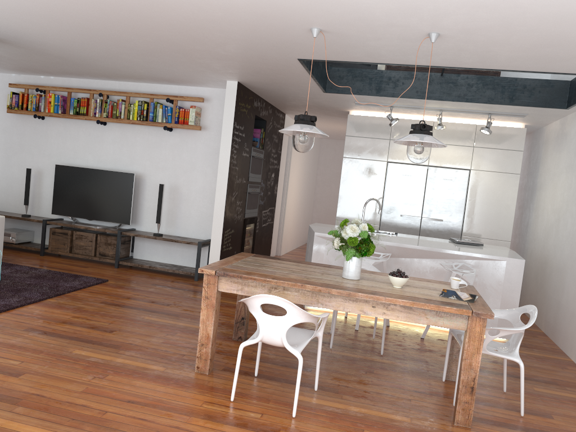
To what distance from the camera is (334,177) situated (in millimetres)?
11875

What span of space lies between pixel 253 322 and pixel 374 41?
2752mm

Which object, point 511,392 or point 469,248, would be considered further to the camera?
point 469,248

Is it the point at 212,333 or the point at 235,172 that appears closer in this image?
the point at 212,333

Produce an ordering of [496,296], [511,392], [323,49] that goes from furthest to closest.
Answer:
[496,296]
[323,49]
[511,392]

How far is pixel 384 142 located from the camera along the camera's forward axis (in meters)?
7.08

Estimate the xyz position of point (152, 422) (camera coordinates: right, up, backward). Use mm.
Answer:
(-739, -1124, -2712)

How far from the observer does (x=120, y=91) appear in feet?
22.6

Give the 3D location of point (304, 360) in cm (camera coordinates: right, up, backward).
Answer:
(13, -114, -392)

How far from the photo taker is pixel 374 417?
3.07 m

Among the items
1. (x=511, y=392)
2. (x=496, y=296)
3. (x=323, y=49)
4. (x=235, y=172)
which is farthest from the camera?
(x=235, y=172)

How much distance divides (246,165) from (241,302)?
9.22 feet

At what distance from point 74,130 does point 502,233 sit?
613cm

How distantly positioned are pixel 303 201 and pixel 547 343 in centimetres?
630

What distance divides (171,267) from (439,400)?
4.12 metres

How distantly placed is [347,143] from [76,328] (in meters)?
4.51

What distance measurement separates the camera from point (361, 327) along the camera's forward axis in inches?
200

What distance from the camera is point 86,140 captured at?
7056 millimetres

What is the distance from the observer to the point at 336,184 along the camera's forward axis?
11.9 metres

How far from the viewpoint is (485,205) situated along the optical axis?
6.81 metres

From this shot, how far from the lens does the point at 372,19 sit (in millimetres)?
3308

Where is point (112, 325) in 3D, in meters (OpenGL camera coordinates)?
(-1.50, -0.94, -4.25)

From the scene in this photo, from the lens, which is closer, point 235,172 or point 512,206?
point 235,172
